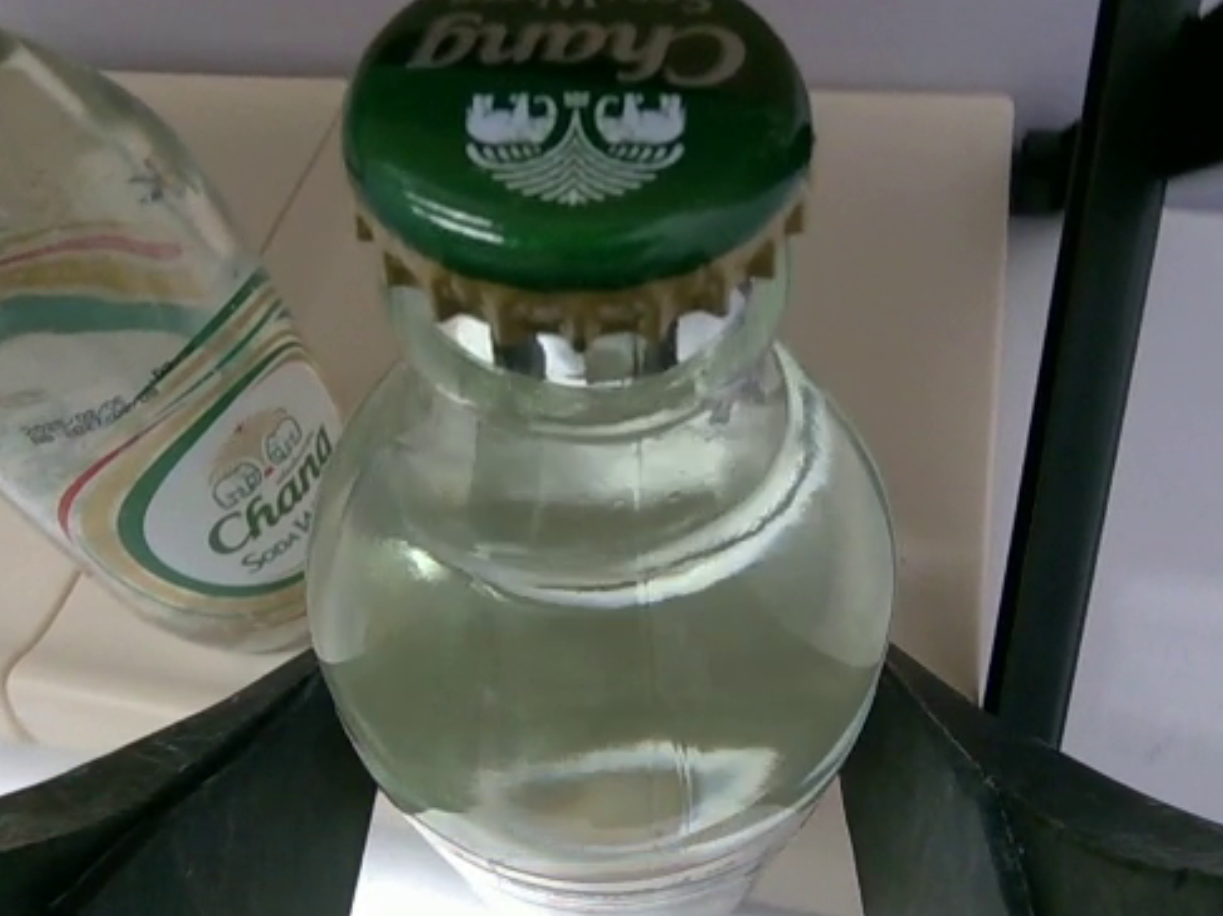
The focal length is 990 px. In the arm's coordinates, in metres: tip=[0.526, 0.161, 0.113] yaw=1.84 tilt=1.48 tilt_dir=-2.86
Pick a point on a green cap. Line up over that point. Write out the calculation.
Green cap: at (569, 122)
Spot straight below the gripper: (609, 648)
Offset right in the picture ≈ 0.014 m, after correcting for the viewing angle (in raw pixels, the point is left of the landing spot)
Offset up in the picture ≈ -0.011 m, after correcting for the viewing angle (in raw pixels, the point is above the landing spot)
Picture right, in the arm's axes = (cos(yaw), sin(yaw)) = (cos(1.84), sin(1.84)) = (-0.266, 0.964)
Picture up, in the arm's axes = (-sin(yaw), cos(yaw)) = (-0.964, -0.266)
Move = offset right × picture right + offset up × picture up = 0.014 × (-0.266, 0.964) + (-0.011) × (-0.964, -0.266) = (0.007, 0.016) m
New position = tip + move = (0.526, 0.161) + (0.007, 0.016) = (0.533, 0.177) m
Distance to move = √(0.007² + 0.016²) = 0.017 m
Lined up before the move (within 0.02 m)? 0.017 < 0.02, so yes
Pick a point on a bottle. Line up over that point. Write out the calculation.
Bottle: at (39, 278)
Spot straight below the gripper: (609, 648)
Offset right in the picture ≈ -0.082 m
Offset up in the picture ≈ 0.045 m
Picture right, in the arm's axes = (cos(yaw), sin(yaw)) = (cos(1.84), sin(1.84)) = (-0.266, 0.964)
Picture up, in the arm's axes = (-sin(yaw), cos(yaw)) = (-0.964, -0.266)
Move = offset right × picture right + offset up × picture up = -0.082 × (-0.266, 0.964) + 0.045 × (-0.964, -0.266) = (-0.022, -0.091) m
New position = tip + move = (0.526, 0.161) + (-0.022, -0.091) = (0.504, 0.070) m
Distance to move = √((-0.022)² + (-0.091)²) = 0.094 m
Lined up before the move (within 0.02 m)? 0.094 ≥ 0.02, so no
